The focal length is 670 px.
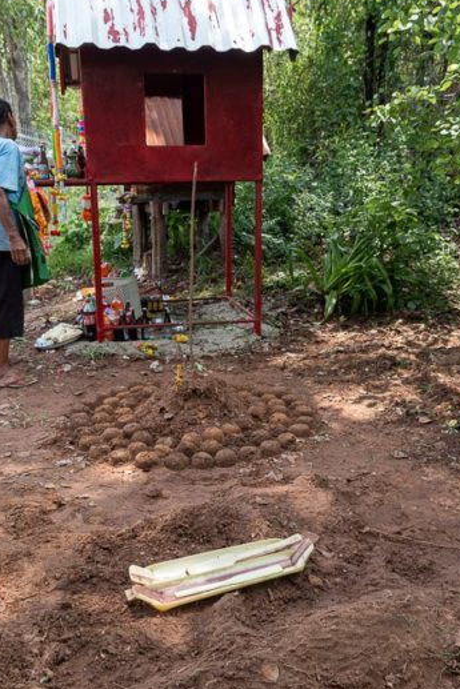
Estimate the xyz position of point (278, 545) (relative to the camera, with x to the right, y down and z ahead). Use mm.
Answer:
(191, 802, 2647)

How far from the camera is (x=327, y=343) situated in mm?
6191

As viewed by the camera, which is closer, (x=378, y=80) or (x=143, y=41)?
(x=143, y=41)

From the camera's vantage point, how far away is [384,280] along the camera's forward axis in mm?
6732

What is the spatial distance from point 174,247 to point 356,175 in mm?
2934

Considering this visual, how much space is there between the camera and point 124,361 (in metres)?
5.71

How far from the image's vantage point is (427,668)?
82.2 inches

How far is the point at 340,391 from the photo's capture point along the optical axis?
16.3ft

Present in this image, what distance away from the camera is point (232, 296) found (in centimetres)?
757

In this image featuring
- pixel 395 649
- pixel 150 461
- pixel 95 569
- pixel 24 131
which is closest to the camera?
pixel 395 649

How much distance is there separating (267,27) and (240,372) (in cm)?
284

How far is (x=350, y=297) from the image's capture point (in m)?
6.96

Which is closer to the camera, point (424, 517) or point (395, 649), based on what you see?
point (395, 649)

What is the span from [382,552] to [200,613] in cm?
85

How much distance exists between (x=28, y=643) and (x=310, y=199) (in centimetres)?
679

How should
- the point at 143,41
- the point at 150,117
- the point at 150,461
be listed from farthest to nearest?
1. the point at 150,117
2. the point at 143,41
3. the point at 150,461

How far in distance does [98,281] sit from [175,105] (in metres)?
3.03

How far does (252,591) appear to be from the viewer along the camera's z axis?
8.11 ft

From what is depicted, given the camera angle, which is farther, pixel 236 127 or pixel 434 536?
pixel 236 127

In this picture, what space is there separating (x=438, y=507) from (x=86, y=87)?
14.1ft

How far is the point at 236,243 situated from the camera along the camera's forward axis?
889cm

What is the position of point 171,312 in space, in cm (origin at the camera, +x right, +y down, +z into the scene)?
(-64, -34, 732)

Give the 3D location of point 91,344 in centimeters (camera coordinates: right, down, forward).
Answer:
(-124, 0, 601)
